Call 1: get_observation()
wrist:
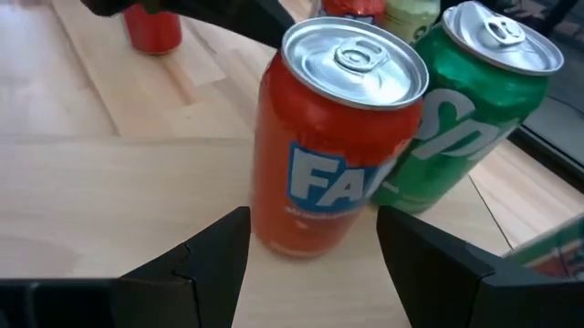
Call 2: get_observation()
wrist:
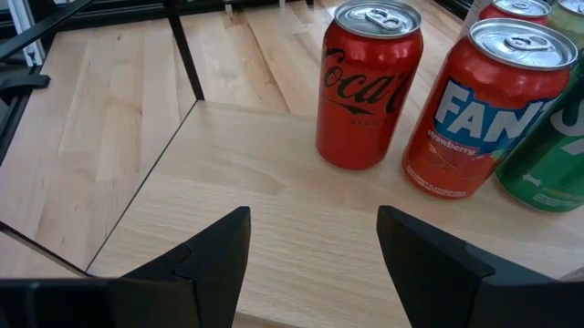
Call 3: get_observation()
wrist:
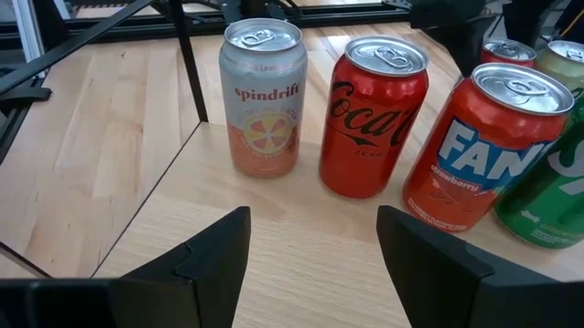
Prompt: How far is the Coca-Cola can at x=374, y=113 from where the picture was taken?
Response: Roughly 19 centimetres

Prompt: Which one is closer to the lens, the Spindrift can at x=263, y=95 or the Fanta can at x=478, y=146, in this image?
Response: The Fanta can

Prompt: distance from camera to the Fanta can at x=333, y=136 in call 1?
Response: Roughly 10 centimetres

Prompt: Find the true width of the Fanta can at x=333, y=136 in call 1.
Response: Roughly 6 centimetres

